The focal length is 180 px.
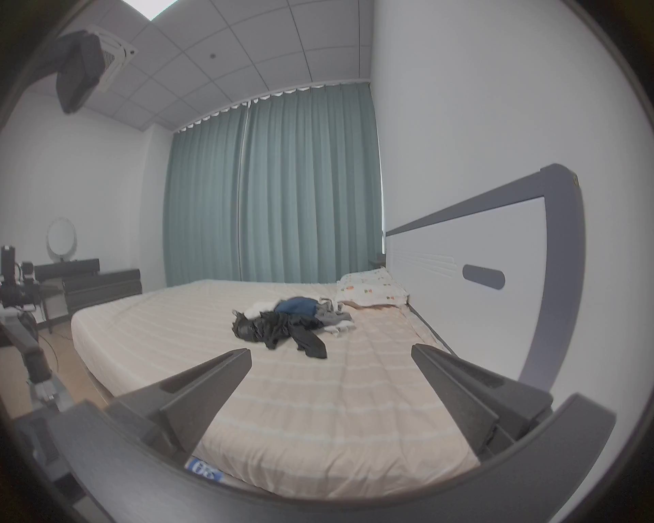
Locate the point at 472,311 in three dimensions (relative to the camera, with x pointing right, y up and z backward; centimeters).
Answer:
(36.6, -12.3, -35.6)

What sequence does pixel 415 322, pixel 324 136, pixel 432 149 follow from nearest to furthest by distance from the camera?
pixel 432 149 → pixel 415 322 → pixel 324 136

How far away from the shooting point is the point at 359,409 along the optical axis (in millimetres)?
305

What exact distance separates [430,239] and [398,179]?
0.648m

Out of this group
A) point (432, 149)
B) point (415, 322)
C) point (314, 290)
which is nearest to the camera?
point (432, 149)

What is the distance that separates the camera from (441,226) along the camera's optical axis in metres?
0.523

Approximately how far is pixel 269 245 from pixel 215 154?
1.609m

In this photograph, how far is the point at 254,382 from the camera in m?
0.390

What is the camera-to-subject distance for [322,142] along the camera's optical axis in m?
1.826

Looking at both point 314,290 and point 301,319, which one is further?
point 314,290

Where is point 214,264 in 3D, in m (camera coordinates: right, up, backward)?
(-1.523, -0.030, -2.156)

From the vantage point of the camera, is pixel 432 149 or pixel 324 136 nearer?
pixel 432 149

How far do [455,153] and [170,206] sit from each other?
3.450m

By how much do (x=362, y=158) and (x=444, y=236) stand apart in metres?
1.675

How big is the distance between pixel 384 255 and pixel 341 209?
0.685 meters

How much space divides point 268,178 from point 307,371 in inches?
82.41

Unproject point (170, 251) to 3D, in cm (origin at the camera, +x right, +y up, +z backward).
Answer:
(-249.4, 16.2, -226.5)

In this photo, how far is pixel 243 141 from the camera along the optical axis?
1939mm

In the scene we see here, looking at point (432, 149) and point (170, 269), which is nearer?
point (432, 149)

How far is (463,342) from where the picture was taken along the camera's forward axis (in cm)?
37.8

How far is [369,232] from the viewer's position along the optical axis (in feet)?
6.144

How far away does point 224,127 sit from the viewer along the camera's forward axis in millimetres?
1962

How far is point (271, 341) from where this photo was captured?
566mm
